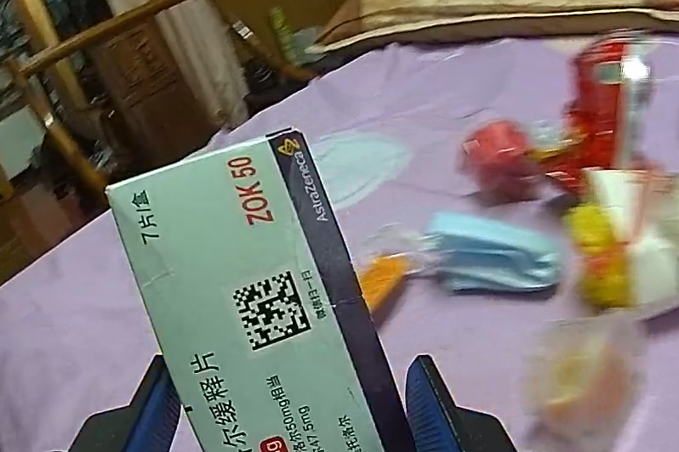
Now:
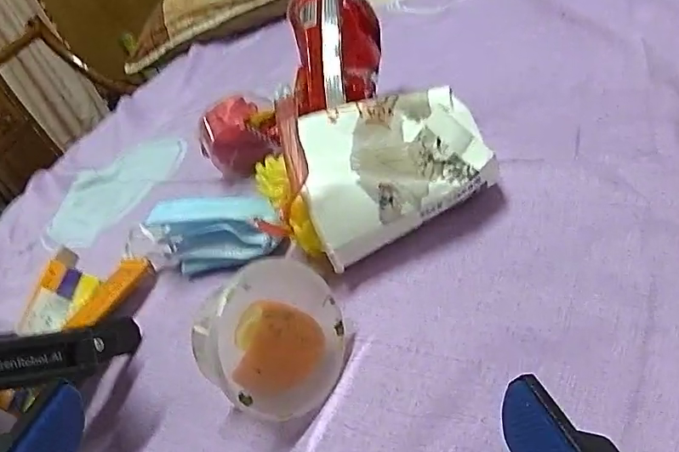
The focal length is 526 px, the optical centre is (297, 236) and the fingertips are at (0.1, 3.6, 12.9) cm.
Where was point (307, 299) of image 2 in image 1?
[626, 349]
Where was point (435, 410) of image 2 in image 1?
out of view
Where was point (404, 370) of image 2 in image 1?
out of view
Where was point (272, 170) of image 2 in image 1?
[590, 218]
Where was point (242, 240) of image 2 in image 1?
[522, 269]
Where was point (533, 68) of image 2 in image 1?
out of view
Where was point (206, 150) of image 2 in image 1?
[461, 166]
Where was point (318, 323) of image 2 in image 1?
[629, 372]
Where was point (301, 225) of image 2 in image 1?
[617, 276]
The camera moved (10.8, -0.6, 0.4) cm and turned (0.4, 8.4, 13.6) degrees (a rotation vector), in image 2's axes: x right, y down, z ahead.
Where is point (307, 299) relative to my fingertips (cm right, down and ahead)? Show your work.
Same point in image 1: (626, 349)
Lens distortion: too large to triangulate
Estimated depth ~ 18.9 cm
Right of the camera = (x - centre x) * depth / focal length = (307 - 297) * 18.9 / 526 = 0.4 cm
Down from the camera = (y - centre y) * depth / focal length = (299 - 236) * 18.9 / 526 = 2.3 cm
Offset = (right, down, depth) - fingertips = (0.4, 2.3, 18.9) - (0.1, 3.6, 12.9) = (0.3, -1.3, 6.0) cm
If I closed now, would that point be between the fingertips? no
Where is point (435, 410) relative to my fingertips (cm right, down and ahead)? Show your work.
Same point in image 1: out of view, so can't triangulate
Estimated depth ~ 16.1 cm
Right of the camera ~ 4.5 cm
Down from the camera ~ 5.7 cm
Offset = (right, down, depth) - fingertips = (4.5, 5.7, 16.1) - (0.1, 3.6, 12.9) = (4.4, 2.1, 3.2) cm
If I closed now, would that point be between the fingertips? no
